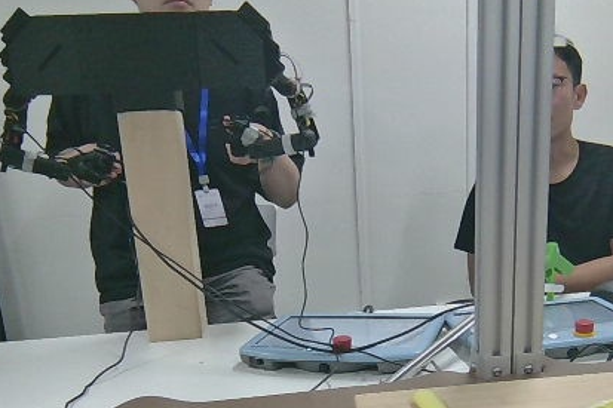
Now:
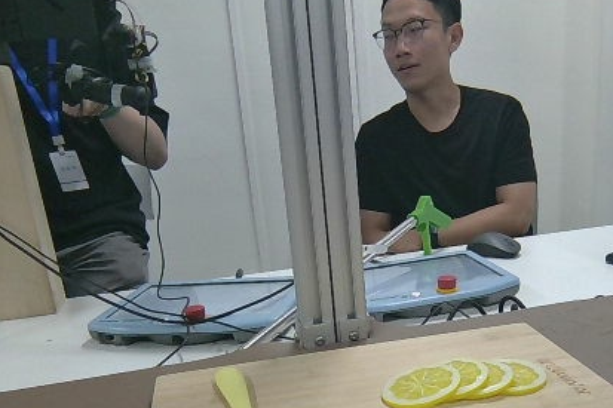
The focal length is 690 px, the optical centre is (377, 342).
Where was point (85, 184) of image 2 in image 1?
[225, 221]
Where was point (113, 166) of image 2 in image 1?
[247, 205]
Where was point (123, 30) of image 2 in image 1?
[286, 82]
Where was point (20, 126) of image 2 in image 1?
[186, 166]
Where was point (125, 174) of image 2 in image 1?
[256, 212]
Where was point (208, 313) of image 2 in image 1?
[354, 344]
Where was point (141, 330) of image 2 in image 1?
[291, 356]
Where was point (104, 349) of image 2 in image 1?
[254, 372]
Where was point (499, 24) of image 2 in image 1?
[609, 81]
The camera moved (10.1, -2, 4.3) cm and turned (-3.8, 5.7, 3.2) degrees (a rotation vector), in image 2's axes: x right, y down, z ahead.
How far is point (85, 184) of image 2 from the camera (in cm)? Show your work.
Match in image 1: (225, 221)
Lens distortion: small
Corrected for the turn = (225, 221) rotated by (3.8, -5.7, -3.2) degrees = (140, 180)
Parallax in x = 140 - 85 = 55 px
Pixels from centre = 140 - 377 = -237 px
Depth = (focal length × move right - pixels from centre × move ahead) / parallax = (690 × 10.1 - (-237) × 4.3) / 55 = (6969 - (-1019.1)) / 55 = 7988.1 / 55 = 145.2 cm
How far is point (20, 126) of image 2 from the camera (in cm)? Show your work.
Match in image 1: (186, 166)
Lens distortion: small
Corrected for the turn = (186, 166) rotated by (3.8, -5.7, -3.2) degrees = (94, 123)
Parallax in x = 94 - 20 = 74 px
Pixels from centre = 94 - 377 = -283 px
Depth = (focal length × move right - pixels from centre × move ahead) / parallax = (690 × 10.1 - (-283) × 4.3) / 74 = (6969 - (-1216.9)) / 74 = 8185.9 / 74 = 110.6 cm
